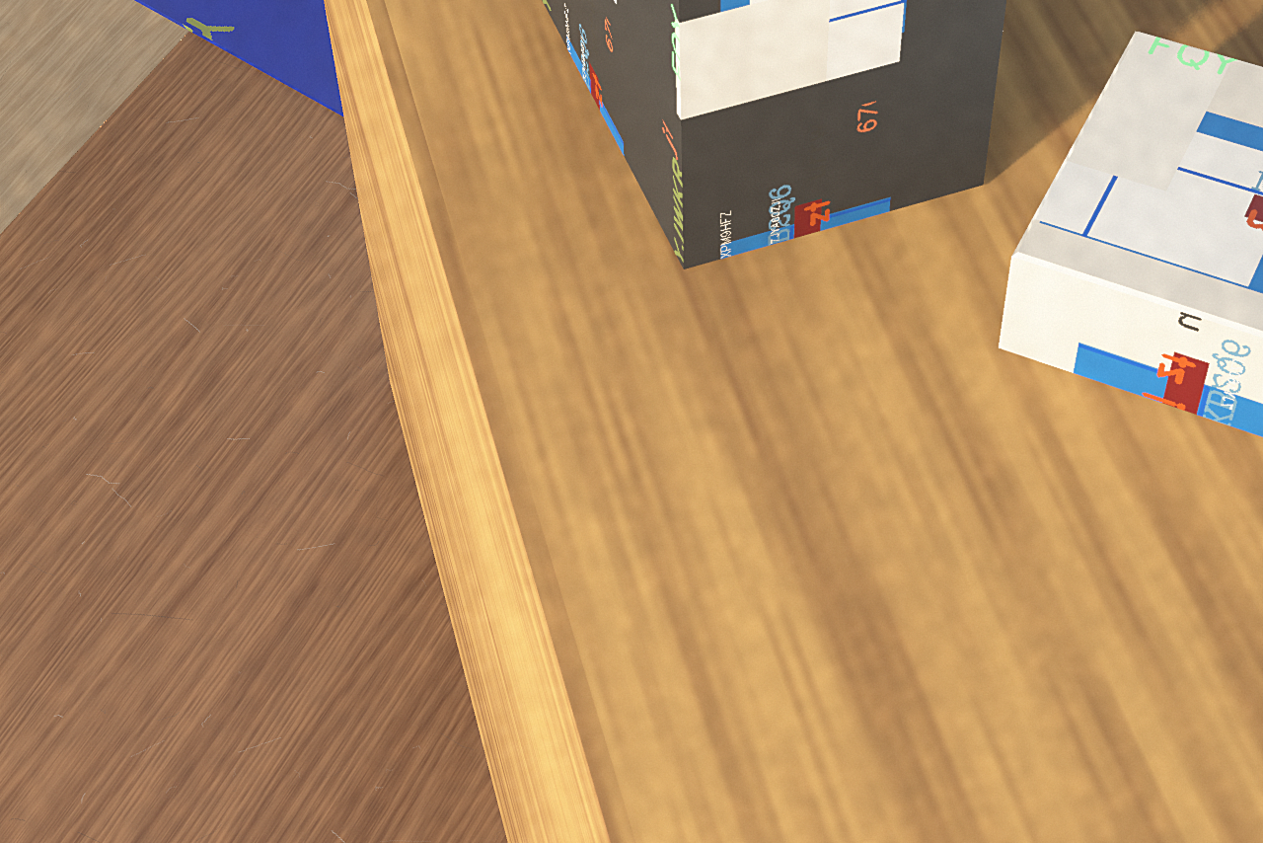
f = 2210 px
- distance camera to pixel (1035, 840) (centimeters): 36.1
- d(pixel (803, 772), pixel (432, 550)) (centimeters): 43.3
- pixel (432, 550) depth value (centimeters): 79.2
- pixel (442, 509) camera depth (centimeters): 66.4
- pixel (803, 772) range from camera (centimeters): 37.1
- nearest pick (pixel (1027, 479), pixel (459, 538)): pixel (1027, 479)
